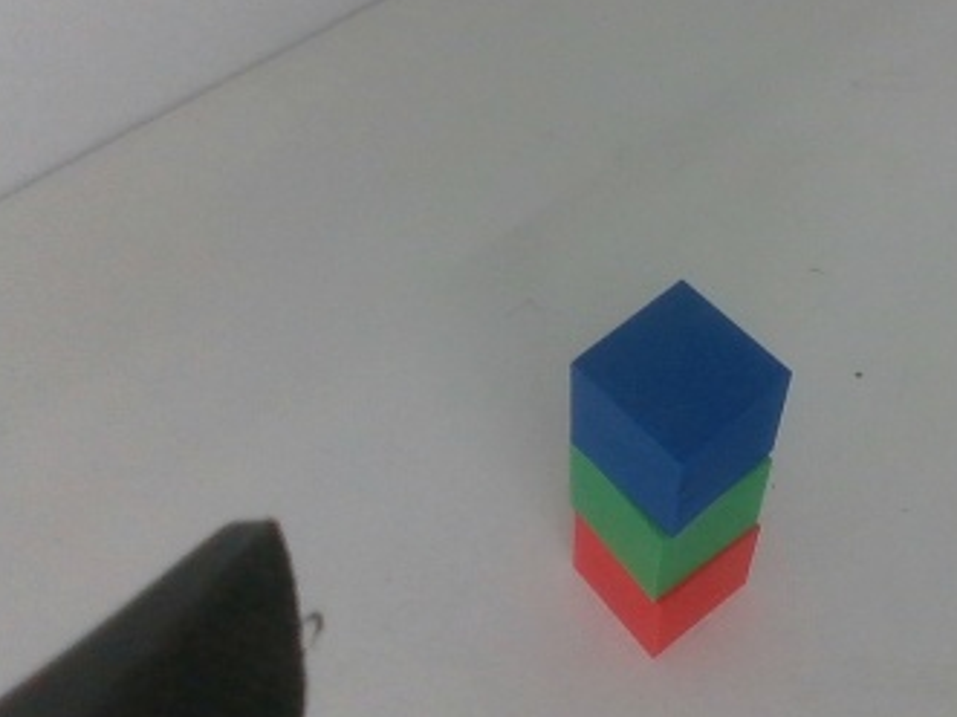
[INFO] measured fingertip distance to the deep-blue cube: 10.5 inches
